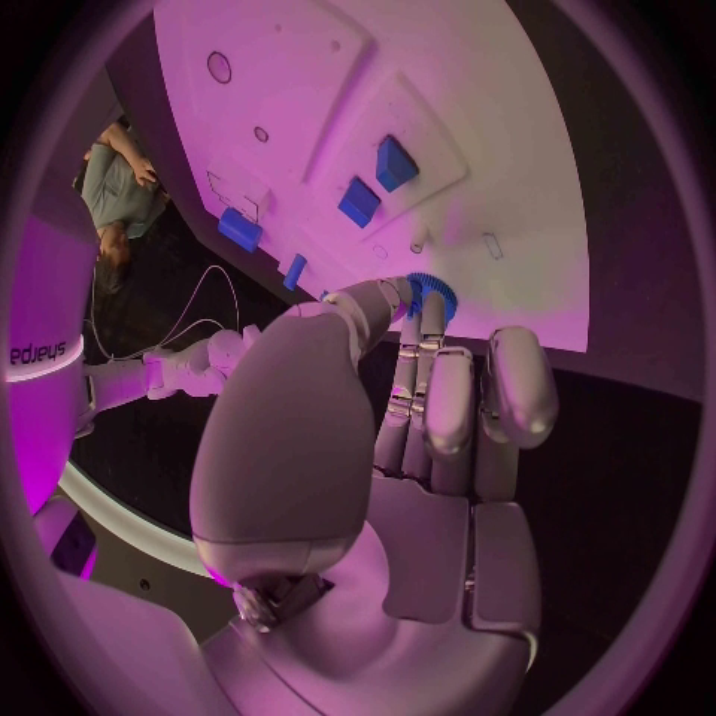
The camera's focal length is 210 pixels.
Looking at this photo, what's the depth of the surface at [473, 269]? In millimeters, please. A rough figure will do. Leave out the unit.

138

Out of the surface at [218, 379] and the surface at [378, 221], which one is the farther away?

surface at [218, 379]

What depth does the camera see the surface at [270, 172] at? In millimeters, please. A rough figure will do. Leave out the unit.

143

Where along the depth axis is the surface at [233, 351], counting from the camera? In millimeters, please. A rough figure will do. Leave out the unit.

352

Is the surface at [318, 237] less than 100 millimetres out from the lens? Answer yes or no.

no

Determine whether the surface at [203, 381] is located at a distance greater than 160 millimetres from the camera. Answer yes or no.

yes

